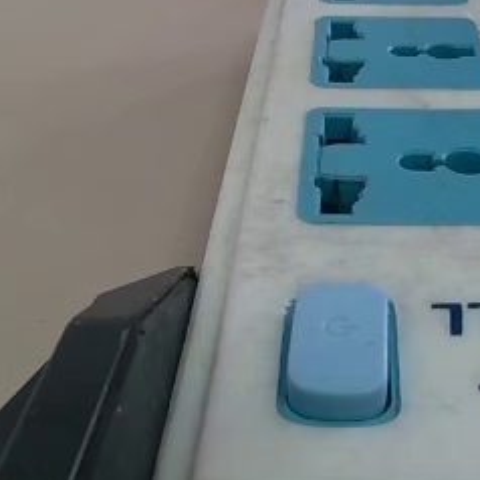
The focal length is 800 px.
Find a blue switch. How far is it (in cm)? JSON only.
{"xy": [341, 329], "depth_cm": 8.5}
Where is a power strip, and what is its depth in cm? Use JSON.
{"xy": [434, 440], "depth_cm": 7.7}
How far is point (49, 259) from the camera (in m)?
0.154
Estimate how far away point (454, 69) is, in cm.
14.9
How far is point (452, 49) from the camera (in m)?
0.158
